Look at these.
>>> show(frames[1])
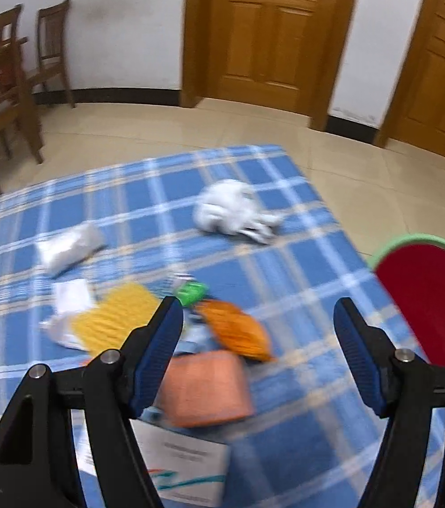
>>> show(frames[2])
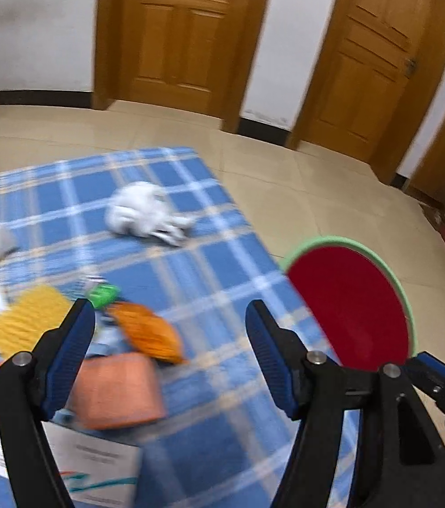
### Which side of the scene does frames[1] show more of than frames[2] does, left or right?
left

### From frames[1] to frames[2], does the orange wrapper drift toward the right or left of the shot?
left

